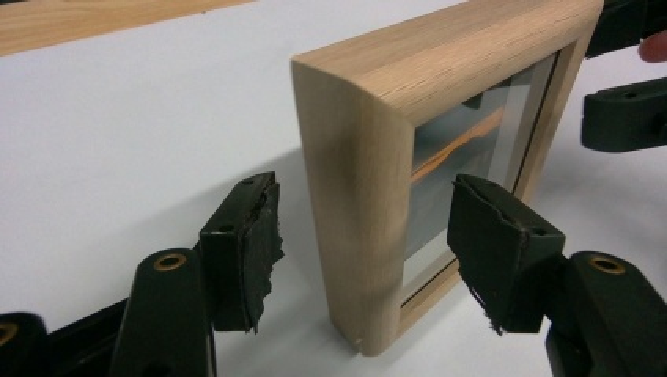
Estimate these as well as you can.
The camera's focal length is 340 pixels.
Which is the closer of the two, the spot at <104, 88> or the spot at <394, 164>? the spot at <394, 164>
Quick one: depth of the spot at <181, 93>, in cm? 22.3 cm
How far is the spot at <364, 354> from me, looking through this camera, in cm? 14.5 cm
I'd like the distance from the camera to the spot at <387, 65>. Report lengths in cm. 7.0 cm
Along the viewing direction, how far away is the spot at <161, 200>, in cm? 17.9 cm
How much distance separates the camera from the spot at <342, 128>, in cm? 7.3 cm
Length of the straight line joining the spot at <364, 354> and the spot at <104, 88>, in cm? 21.8 cm
